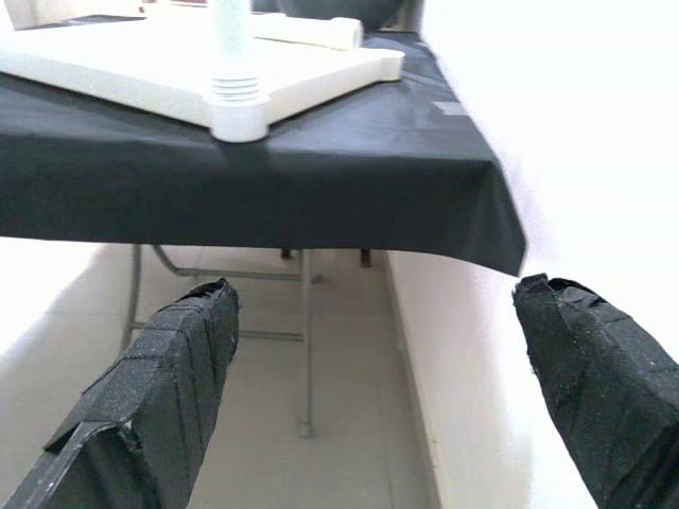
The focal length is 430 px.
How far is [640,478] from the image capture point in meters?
0.065

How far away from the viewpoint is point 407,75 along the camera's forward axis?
2.230ft

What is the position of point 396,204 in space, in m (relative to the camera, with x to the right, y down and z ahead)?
(0.056, -0.046, 0.432)

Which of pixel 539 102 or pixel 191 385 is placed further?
pixel 539 102

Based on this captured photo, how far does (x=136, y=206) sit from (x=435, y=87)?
441 mm

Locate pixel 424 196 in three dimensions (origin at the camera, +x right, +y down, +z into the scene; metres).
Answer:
(0.084, -0.053, 0.427)

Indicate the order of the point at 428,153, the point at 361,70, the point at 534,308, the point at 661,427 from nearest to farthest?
1. the point at 661,427
2. the point at 534,308
3. the point at 428,153
4. the point at 361,70

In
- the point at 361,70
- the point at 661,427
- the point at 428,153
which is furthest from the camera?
the point at 361,70

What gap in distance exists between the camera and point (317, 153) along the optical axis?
0.417 metres

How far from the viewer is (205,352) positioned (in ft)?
0.276

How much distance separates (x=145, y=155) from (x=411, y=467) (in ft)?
2.565

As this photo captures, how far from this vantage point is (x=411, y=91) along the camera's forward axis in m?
0.602

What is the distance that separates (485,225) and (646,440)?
37.6 cm

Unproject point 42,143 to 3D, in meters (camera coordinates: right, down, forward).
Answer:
(-0.302, -0.107, 0.429)

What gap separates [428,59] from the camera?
0.783 metres

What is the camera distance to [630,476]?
2.61 inches

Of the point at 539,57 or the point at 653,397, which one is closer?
the point at 653,397

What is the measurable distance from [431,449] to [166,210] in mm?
686

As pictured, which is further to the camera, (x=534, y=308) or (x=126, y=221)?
(x=126, y=221)

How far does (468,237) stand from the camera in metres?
0.441

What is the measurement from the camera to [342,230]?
44.8 centimetres

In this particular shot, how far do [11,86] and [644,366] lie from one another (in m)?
0.740

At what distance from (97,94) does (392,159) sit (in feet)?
1.254
